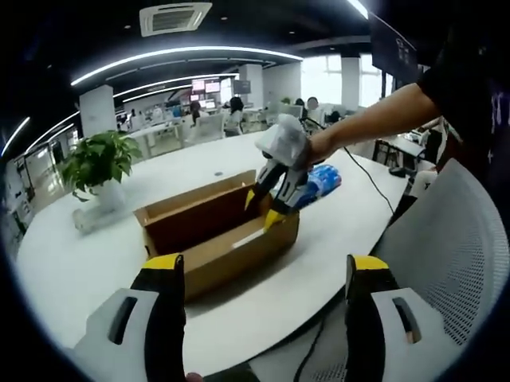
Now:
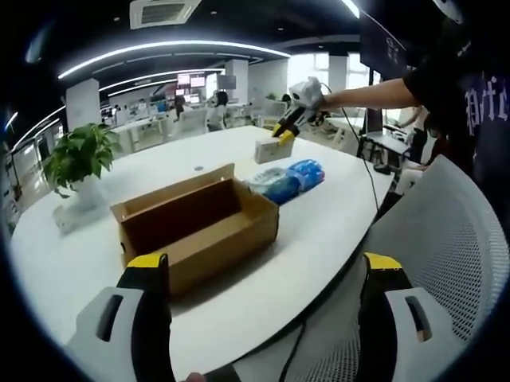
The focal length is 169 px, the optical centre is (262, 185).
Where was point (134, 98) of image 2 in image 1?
[149, 103]
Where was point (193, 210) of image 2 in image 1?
[215, 214]
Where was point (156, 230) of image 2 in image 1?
[179, 233]
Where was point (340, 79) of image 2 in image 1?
[354, 81]
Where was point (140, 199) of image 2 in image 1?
[161, 203]
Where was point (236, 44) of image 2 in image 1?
[248, 49]
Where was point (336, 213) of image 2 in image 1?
[353, 217]
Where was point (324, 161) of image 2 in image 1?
[341, 166]
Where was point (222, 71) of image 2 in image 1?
[236, 75]
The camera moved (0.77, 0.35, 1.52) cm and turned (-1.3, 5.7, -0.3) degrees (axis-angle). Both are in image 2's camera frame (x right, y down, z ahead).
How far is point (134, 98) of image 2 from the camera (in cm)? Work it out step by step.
Match in image 1: (149, 103)
Lens distortion: too large to triangulate
Estimated depth ≈ 435.9 cm
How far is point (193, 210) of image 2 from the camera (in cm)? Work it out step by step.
Match in image 1: (215, 214)
Lens distortion: small
Without the rotation = (215, 214) rotated by (1.3, -5.7, 0.3) degrees = (196, 211)
Shift in x = 196 - 193 = 3 px, too small to triangulate
Estimated depth ≈ 35.3 cm
